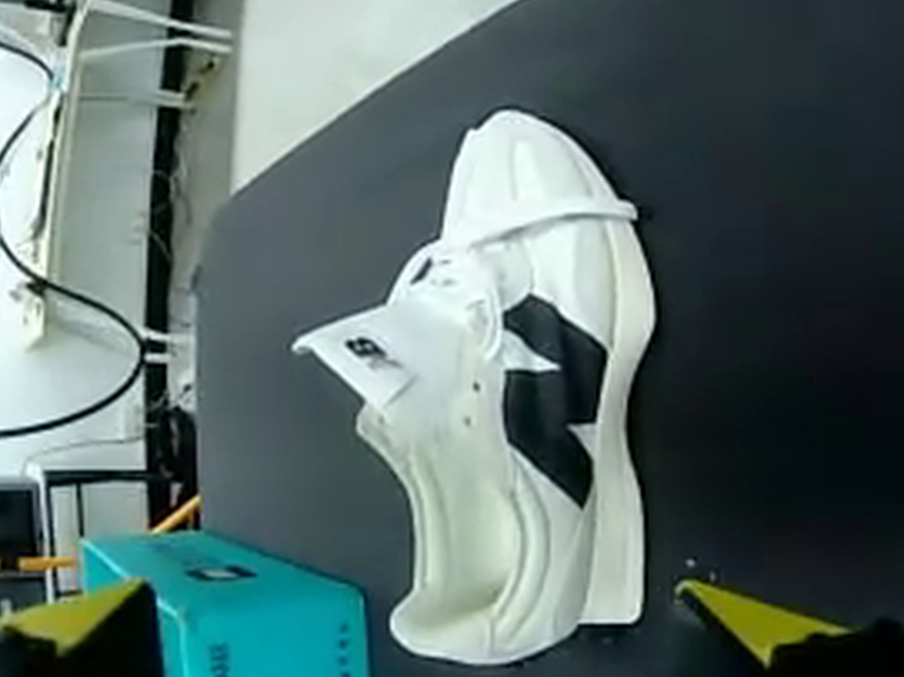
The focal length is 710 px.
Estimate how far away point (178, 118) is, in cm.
349.3
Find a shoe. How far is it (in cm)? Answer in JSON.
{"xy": [492, 371], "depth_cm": 31.6}
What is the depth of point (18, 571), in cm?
226.0
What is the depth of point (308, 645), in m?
0.505
